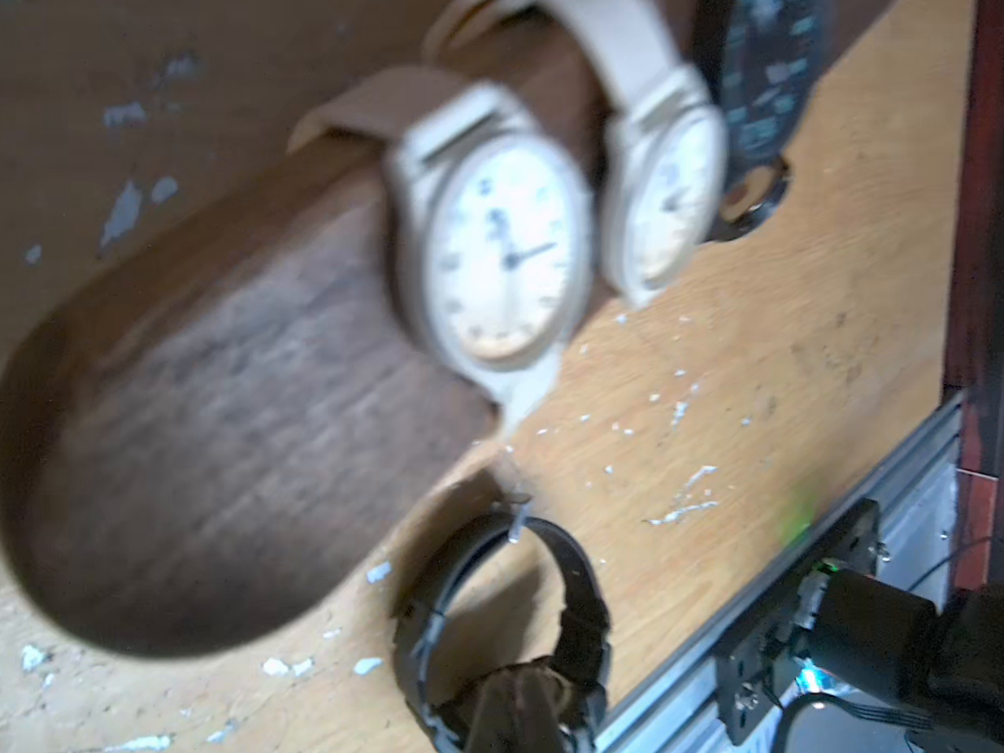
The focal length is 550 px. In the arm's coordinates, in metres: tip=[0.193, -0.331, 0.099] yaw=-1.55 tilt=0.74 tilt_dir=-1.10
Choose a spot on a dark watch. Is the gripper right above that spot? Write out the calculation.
Dark watch: at (767, 49)
Spot straight below the gripper: (318, 531)
Gap right in the image ≈ 0.056 m
Gap up in the image ≈ 0.108 m
Image right, in the arm's axes = (cos(yaw), sin(yaw)) = (cos(-1.55), sin(-1.55)) = (0.021, -1.000)
Image up, in the arm's axes = (-sin(yaw), cos(yaw)) = (1.000, 0.021)
Move = gap right × image right + gap up × image up = 0.056 × (0.021, -1.000) + 0.108 × (1.000, 0.021) = (0.109, -0.054) m
Target = tip + move = (0.193, -0.331) + (0.109, -0.054) = (0.302, -0.385) m
Distance to move = √(0.109² + (-0.054)²) = 0.122 m
Lined up (within 0.02 m)? 0.122 ≥ 0.02, so no
